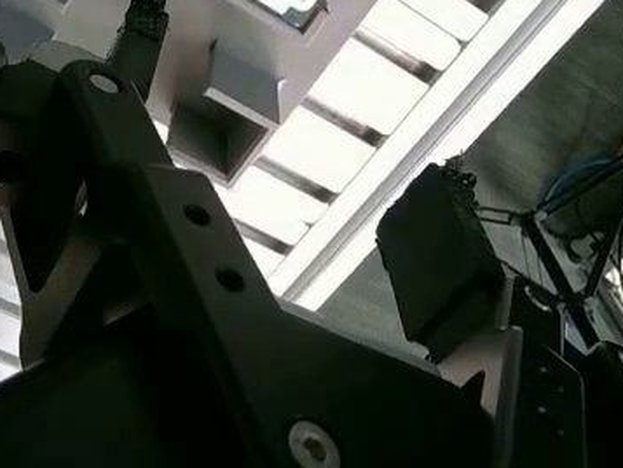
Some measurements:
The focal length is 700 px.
<question>What depth does the camera see the point at 536,378 at (cm)? Leave out the unit.</question>
<answer>9.7</answer>
<question>How far from the point at 232,224 is the point at 536,378 (cm)? Leave out the unit.</question>
<answer>4.5</answer>
<question>I want to know how far the point at 67,367 is from the camera. Give it in cm. Leave out the unit.</question>
<answer>6.8</answer>
<question>Distance of the point at 205,330 from the lens (cm)? Leave out the unit.</question>
<answer>7.2</answer>
<question>What is the distance between the camera and the point at 232,224 (cm)? Leave out the unit.</question>
<answer>8.7</answer>
<question>Give me the range from the camera to the point at 540,313. Give it in cm. Leave out the unit.</question>
<answer>12.1</answer>
<question>closer one? the point at 285,456 / the point at 397,70</question>
<answer>point at 285,456</answer>
